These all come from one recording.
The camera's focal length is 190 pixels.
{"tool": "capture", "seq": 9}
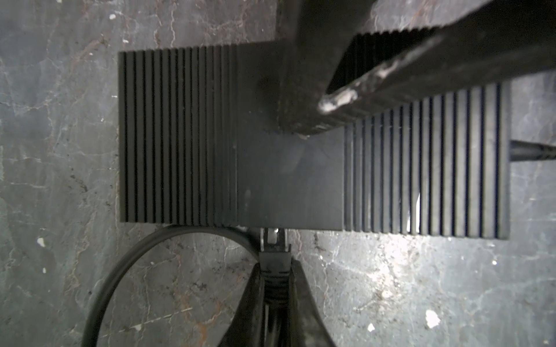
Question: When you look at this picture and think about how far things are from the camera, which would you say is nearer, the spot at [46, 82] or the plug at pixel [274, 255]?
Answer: the plug at pixel [274, 255]

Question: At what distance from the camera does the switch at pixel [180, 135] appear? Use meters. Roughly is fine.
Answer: 0.08 meters

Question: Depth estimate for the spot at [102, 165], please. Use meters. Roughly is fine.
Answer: 0.11 meters

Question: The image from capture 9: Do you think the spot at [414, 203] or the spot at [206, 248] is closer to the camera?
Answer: the spot at [414, 203]

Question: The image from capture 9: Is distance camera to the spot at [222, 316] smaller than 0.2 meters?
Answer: yes

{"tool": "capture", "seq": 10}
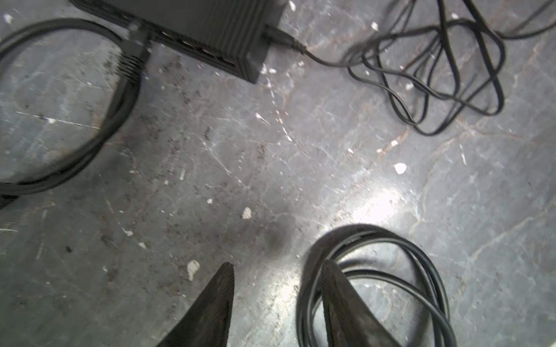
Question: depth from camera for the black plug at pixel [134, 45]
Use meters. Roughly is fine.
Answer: 0.12 meters

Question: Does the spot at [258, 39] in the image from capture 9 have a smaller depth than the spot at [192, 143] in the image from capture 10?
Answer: yes

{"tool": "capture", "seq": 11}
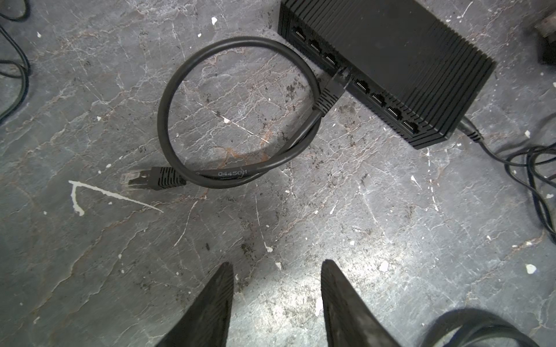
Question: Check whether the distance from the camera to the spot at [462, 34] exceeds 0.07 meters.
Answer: yes

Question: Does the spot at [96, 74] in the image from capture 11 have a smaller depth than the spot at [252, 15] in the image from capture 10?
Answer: no

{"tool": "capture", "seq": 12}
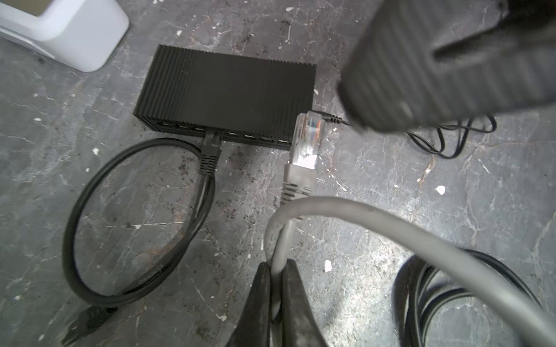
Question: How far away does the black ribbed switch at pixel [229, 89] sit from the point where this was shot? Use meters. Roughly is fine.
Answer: 0.16 meters

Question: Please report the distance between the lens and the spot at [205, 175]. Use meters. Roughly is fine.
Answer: 0.15 meters

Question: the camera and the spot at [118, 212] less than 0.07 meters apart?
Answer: no

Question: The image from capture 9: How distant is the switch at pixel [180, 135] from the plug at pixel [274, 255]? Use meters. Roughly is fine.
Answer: 0.06 meters

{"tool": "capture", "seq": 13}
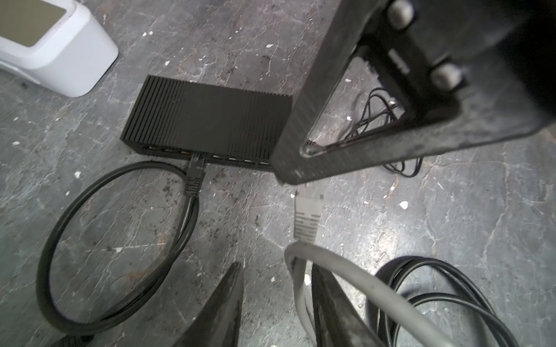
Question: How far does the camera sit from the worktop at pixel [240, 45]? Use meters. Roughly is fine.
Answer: 0.24 meters

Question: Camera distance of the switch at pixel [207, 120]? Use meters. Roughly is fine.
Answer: 0.17 meters

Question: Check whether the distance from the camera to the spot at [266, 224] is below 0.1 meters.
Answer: no

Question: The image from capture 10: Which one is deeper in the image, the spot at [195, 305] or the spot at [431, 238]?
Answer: the spot at [431, 238]

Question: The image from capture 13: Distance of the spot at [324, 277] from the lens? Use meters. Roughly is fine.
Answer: 0.08 meters

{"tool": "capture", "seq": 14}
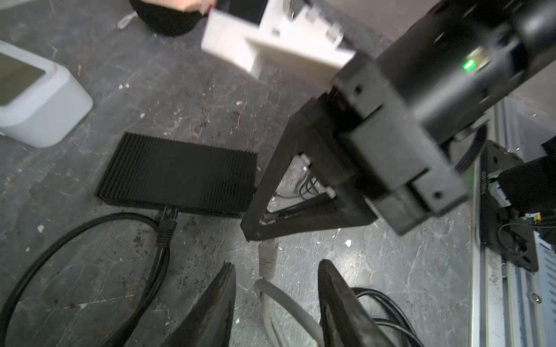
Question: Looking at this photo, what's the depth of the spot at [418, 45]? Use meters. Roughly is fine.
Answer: 0.09 meters

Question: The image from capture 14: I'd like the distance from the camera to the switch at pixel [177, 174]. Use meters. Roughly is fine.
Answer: 0.19 meters

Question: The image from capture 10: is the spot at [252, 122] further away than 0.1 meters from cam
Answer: yes

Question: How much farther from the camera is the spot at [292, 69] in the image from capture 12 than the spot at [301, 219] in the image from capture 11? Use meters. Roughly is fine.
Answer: 0.02 meters

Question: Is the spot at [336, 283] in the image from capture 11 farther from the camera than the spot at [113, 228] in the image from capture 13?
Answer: no

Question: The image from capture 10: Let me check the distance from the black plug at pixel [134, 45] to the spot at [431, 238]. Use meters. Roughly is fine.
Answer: 0.23 meters

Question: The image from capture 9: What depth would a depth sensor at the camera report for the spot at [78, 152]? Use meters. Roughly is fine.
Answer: 0.11 meters

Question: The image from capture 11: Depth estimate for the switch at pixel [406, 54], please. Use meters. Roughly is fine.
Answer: 0.13 meters

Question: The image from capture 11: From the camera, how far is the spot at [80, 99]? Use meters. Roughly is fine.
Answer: 0.15 meters

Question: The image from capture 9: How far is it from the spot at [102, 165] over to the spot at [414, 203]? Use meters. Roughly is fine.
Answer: 0.16 meters

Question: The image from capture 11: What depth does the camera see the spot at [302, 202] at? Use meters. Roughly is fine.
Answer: 0.14 meters

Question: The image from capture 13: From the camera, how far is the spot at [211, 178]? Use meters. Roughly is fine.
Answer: 0.18 meters

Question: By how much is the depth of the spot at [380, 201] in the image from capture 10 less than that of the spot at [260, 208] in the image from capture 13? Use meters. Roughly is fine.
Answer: 0.04 meters

